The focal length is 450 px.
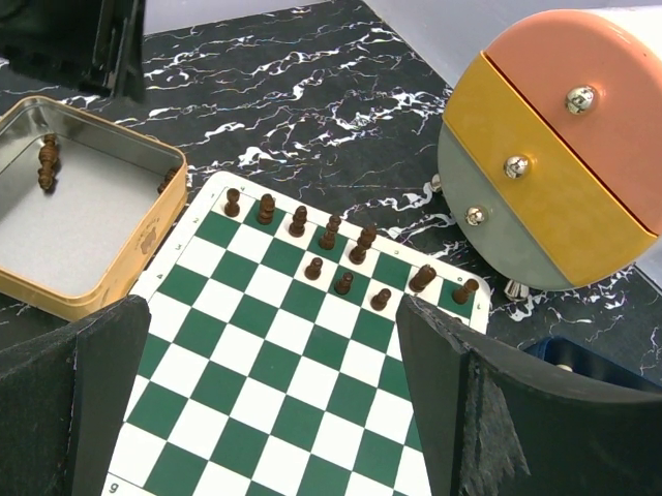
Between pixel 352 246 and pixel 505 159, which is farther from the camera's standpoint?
pixel 352 246

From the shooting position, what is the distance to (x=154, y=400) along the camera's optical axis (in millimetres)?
359

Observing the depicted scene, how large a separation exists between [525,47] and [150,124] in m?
0.400

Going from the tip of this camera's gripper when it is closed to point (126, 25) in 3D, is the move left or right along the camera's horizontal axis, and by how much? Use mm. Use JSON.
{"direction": "left", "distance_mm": 105}

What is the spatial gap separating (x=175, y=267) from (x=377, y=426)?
238 mm

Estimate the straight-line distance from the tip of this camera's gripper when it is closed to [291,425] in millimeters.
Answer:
263

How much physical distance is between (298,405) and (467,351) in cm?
31.6

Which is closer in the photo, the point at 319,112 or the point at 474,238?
the point at 474,238

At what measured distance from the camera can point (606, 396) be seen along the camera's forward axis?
6.9cm

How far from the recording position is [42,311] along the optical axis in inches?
14.74

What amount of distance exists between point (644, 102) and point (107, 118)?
516 mm

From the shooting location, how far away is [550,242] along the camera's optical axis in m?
0.412

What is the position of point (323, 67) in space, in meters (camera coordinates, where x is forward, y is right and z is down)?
(0.650, -0.013, -0.261)

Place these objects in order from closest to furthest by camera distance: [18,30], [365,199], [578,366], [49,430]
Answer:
1. [49,430]
2. [18,30]
3. [578,366]
4. [365,199]

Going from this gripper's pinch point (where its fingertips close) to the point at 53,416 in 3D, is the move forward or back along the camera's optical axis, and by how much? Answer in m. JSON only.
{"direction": "back", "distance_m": 0.063}

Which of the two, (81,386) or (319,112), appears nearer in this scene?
(81,386)

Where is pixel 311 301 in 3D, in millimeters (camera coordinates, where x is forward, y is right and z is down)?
(443, -20, 52)

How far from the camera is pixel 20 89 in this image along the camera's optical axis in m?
0.501

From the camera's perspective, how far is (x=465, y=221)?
0.484 metres

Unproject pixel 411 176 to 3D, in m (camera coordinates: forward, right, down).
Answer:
(0.572, 0.099, -0.090)

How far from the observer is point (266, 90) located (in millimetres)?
596

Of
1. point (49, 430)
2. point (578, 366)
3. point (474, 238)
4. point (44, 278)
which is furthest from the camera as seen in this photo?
point (474, 238)

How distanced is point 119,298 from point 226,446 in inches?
6.30

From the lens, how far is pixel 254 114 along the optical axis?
567mm

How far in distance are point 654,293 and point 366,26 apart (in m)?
0.553

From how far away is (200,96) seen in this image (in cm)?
56.1

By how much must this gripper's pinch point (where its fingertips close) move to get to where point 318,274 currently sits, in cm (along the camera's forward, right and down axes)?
(30.6, 0.6, 0.7)
